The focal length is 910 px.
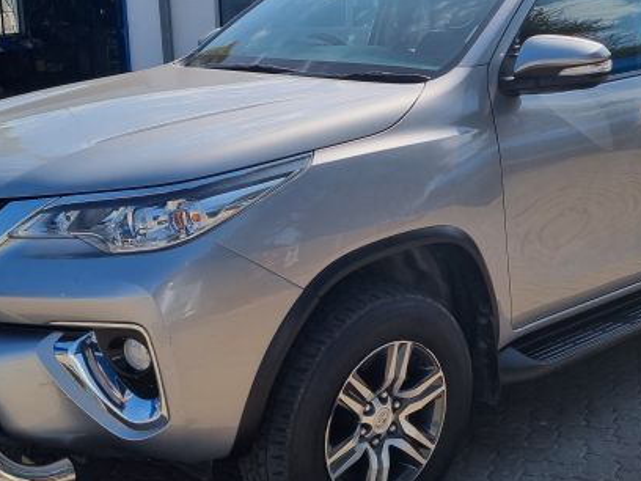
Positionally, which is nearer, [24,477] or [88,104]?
[24,477]

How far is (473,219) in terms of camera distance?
2960 mm

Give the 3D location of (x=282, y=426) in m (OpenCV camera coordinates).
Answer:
(-0.11, 0.53, 2.62)

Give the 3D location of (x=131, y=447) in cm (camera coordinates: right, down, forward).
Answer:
(-50, 54, 247)

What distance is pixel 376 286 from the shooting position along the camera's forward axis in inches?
112

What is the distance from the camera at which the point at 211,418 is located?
2.50 metres

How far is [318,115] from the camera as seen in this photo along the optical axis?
2.75 metres

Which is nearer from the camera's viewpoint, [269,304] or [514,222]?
[269,304]

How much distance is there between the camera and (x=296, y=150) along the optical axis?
2.59 metres

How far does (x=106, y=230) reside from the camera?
2.45 metres

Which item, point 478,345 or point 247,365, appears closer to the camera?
point 247,365

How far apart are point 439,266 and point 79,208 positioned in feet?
4.04

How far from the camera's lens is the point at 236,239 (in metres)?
2.44

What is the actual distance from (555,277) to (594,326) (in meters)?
0.39

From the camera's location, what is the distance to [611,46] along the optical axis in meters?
3.55

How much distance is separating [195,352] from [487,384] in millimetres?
1245

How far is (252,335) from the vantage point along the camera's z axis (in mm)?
2496

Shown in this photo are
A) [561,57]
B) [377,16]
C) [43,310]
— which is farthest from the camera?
[377,16]

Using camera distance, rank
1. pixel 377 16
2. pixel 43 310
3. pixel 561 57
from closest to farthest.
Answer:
pixel 43 310, pixel 561 57, pixel 377 16

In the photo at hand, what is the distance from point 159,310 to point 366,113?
0.91 metres

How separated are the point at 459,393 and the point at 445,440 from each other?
166 mm

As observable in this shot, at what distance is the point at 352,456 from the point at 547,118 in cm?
135

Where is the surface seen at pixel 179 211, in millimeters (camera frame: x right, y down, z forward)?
(-370, -79, 2434)
